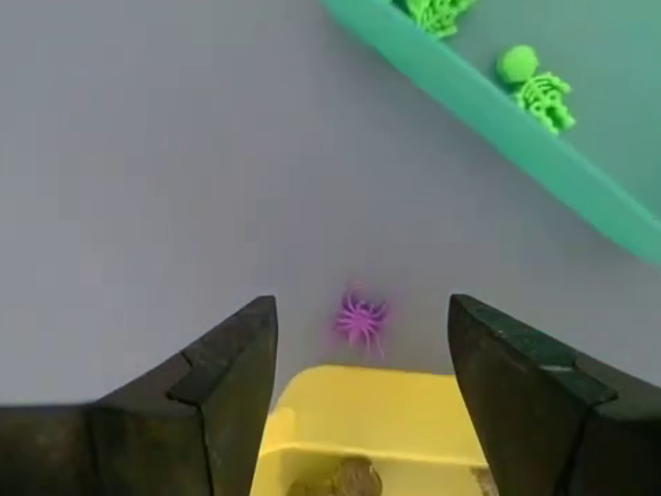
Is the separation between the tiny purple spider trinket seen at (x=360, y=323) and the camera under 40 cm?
Yes
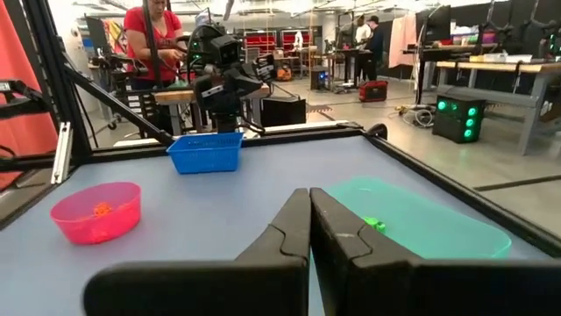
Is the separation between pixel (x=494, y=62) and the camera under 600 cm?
Yes
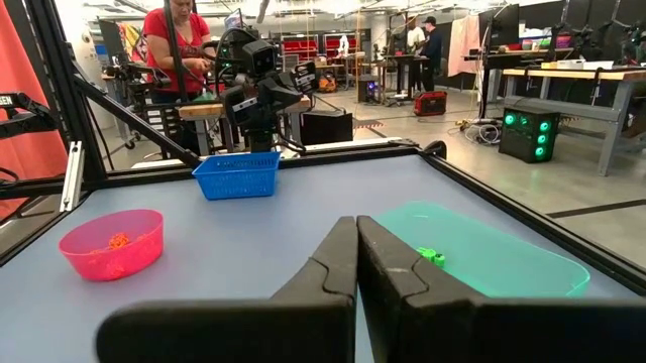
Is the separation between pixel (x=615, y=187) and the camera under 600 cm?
Yes
